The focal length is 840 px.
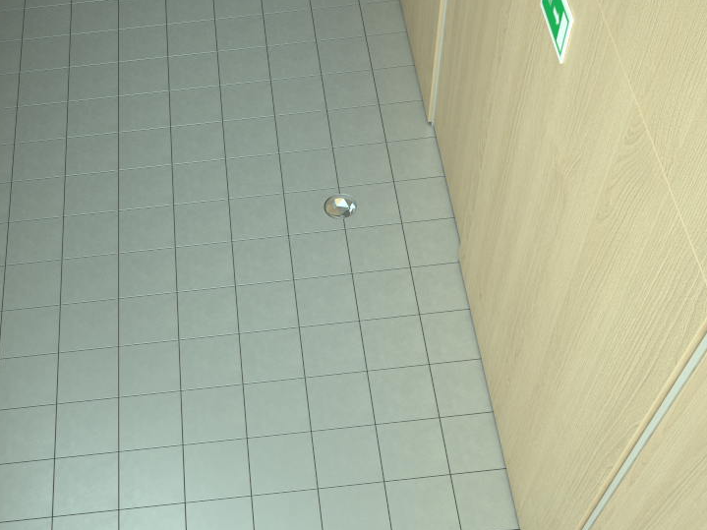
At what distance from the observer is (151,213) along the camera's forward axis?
5.07 metres

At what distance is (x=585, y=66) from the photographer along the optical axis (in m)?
2.84

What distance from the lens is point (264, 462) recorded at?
4.00 metres

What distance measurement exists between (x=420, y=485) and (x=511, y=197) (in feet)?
4.40

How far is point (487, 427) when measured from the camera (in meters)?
4.14

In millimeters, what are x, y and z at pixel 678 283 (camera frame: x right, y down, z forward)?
(810, 56, 2203)

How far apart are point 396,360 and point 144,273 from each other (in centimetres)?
151

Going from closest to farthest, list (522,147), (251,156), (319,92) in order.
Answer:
(522,147)
(251,156)
(319,92)

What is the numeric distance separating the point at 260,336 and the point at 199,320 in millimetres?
355

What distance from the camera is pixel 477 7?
4.30 metres

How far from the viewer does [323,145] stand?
5.43 meters

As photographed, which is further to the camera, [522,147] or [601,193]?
[522,147]

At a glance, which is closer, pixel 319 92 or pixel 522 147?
pixel 522 147

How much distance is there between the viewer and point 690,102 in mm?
2161

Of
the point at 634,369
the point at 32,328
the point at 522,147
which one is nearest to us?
the point at 634,369

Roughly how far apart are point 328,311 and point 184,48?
92.5 inches

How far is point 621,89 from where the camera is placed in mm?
2563

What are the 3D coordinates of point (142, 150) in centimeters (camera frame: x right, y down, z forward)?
(-129, -66, 541)

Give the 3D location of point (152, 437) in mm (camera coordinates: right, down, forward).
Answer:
(-1004, 833, 4090)

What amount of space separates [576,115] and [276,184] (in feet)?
8.44

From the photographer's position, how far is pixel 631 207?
2.49 meters

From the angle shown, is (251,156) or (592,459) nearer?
(592,459)

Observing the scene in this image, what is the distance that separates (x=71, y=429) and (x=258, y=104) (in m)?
2.48
